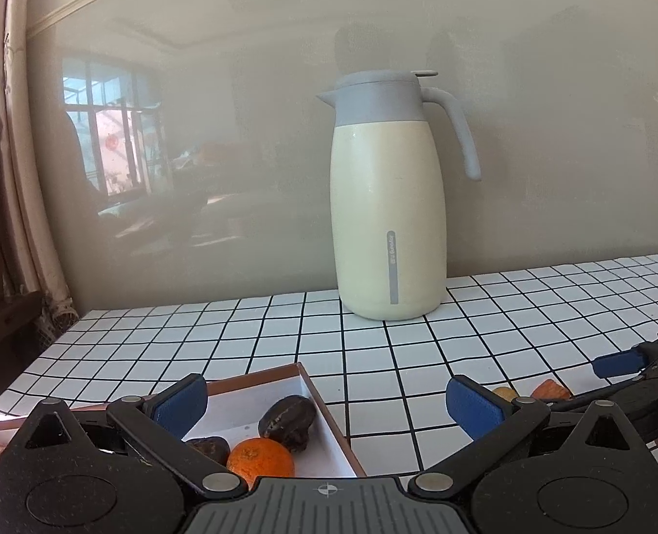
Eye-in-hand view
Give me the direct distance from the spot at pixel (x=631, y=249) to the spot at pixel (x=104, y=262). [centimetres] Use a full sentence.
distance from the spot at pixel (x=631, y=249) to the spot at pixel (x=104, y=262) is roughly 93.8 cm
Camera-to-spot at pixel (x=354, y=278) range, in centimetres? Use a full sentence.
Seen from the camera, the spot at pixel (x=354, y=278) lies at a depth of 39.8 cm.
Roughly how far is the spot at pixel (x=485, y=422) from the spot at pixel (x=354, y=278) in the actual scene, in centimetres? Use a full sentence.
The distance of the spot at pixel (x=485, y=422) from the spot at pixel (x=354, y=278) is about 30.2 cm.
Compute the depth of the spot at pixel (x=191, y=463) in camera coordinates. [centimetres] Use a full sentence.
The camera sees the spot at pixel (x=191, y=463) at a depth of 6.3 cm.
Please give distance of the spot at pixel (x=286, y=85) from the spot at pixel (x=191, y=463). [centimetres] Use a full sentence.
In the real scene, the spot at pixel (x=286, y=85) and the spot at pixel (x=191, y=463) are separated by 47.9 cm, point to point.
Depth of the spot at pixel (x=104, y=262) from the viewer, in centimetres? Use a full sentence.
Relative to the camera, the spot at pixel (x=104, y=262) sits at a depth of 52.8 cm.
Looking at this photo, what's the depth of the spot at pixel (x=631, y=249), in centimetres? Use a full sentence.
Seen from the camera, the spot at pixel (x=631, y=249) lies at a depth of 50.0 cm.
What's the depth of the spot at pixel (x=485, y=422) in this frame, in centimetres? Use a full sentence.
The camera depth at the spot at pixel (x=485, y=422) is 9.9 cm.
